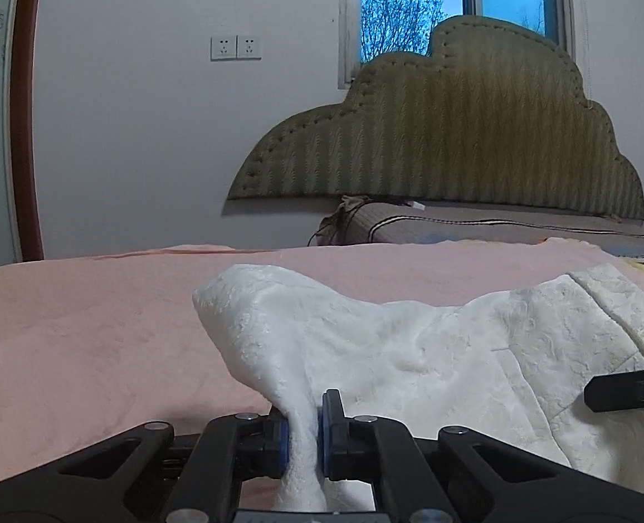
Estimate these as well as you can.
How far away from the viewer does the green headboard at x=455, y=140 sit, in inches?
55.5 inches

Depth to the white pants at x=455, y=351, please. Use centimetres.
19.9 centimetres

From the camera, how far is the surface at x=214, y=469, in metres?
0.072 metres

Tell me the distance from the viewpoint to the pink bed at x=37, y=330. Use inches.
13.1 inches

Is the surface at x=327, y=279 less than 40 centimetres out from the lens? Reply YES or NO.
NO

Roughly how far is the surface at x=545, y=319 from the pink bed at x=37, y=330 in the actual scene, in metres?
0.424 metres

